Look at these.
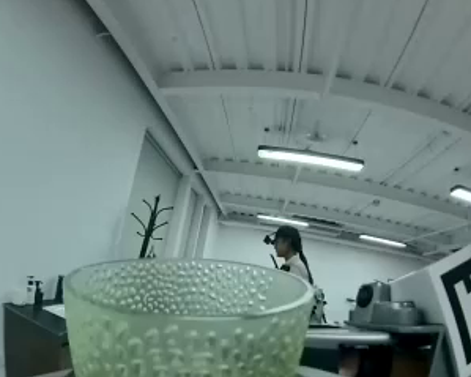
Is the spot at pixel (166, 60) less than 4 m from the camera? Yes.
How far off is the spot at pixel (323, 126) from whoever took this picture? 2.66 m.
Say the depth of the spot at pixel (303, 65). 1.94 m.
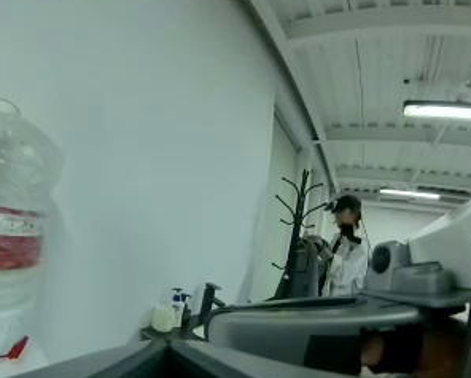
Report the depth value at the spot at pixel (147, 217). 0.82 m.
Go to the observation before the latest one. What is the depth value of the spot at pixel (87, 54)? 1.46 m.
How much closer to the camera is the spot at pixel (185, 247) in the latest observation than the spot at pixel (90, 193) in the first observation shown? 0.55 m.
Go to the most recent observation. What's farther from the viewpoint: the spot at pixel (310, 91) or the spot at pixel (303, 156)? The spot at pixel (303, 156).
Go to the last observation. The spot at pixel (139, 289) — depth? 0.78 m.
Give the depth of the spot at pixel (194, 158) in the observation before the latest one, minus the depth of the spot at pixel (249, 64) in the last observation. 1.86 m.
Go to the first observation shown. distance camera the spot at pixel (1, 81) 0.85 m.
